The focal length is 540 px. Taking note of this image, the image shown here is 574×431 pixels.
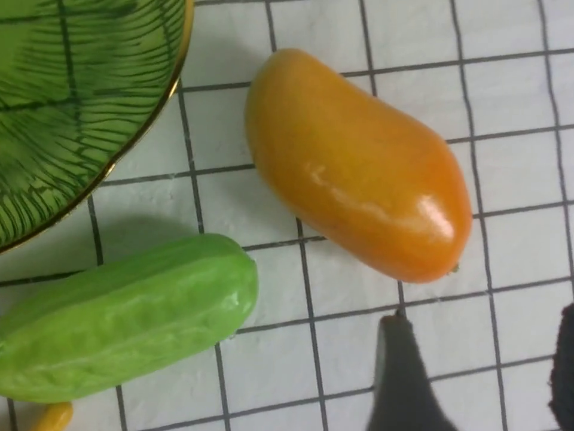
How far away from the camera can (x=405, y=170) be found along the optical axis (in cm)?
22.0

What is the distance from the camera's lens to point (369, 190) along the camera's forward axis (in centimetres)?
21.8

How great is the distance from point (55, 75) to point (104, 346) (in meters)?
0.128

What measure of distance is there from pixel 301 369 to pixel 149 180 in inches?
4.70

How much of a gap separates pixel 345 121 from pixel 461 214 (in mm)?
64

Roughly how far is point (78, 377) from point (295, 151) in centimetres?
12.5

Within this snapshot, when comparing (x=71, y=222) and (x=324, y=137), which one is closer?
(x=324, y=137)

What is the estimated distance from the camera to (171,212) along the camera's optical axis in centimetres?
26.0

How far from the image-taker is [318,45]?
0.893ft

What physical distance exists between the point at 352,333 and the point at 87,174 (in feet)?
0.484

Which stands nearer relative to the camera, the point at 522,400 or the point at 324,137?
the point at 324,137

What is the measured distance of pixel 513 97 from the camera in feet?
0.941

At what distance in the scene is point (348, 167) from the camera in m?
0.219

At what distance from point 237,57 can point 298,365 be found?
155 millimetres

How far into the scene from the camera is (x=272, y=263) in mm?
268

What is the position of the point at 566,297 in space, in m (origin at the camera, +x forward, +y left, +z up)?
(0.291, -0.148, -0.044)

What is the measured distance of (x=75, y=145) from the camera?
9.45 inches

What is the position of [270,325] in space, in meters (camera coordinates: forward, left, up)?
(0.268, 0.008, -0.055)

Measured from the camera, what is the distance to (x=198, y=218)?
26.2 centimetres

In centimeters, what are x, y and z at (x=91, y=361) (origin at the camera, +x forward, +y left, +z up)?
(21.2, 7.7, -5.8)
